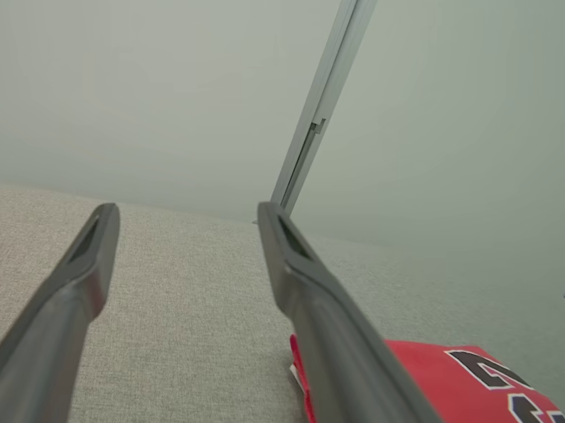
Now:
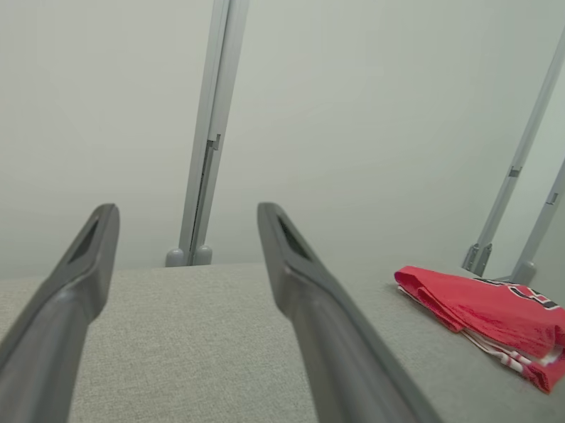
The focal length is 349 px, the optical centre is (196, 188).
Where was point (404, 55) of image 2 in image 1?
[538, 65]
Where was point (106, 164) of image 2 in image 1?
[217, 127]
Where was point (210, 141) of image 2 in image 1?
[314, 124]
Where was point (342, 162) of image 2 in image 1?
[445, 166]
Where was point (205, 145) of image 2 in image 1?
[308, 127]
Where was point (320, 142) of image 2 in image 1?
[426, 142]
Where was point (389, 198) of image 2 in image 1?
[490, 214]
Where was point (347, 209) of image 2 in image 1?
[441, 216]
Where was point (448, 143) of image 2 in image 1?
out of view
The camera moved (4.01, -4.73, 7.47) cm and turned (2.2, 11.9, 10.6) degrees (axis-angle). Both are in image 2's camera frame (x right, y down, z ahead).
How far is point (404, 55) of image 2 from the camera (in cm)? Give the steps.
Match in image 1: (538, 65)
Lens distortion: too large to triangulate
Estimated depth ≈ 81.6 cm
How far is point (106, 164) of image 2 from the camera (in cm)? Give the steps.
Match in image 1: (217, 127)
Lens distortion: small
Corrected for the turn = (217, 127) rotated by (-2.2, -11.9, -10.6) degrees = (134, 144)
Parallax in x = 134 - 106 = 28 px
Pixels from centre = 134 - 196 = -62 px
Depth = (focal length × move right - pixels from centre × move ahead) / parallax = (349 × 4.01 - (-62) × 7.47) / 28 = (1399.49 - (-463.14)) / 28 = 1862.63 / 28 = 66.5 cm
